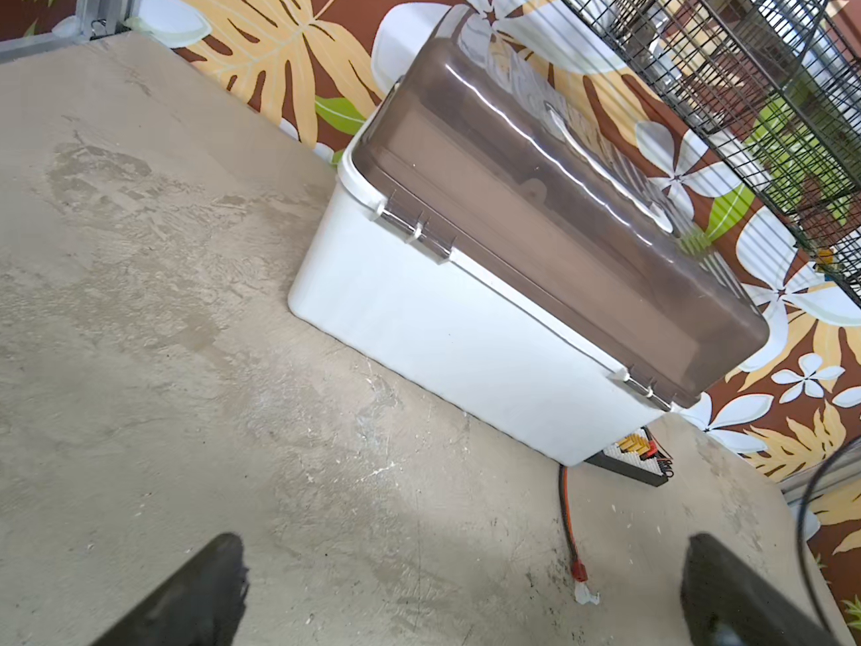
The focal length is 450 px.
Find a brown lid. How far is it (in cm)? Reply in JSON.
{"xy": [477, 149], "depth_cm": 26.2}
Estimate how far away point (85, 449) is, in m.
0.224
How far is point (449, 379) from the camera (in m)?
0.375
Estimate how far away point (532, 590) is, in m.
0.340
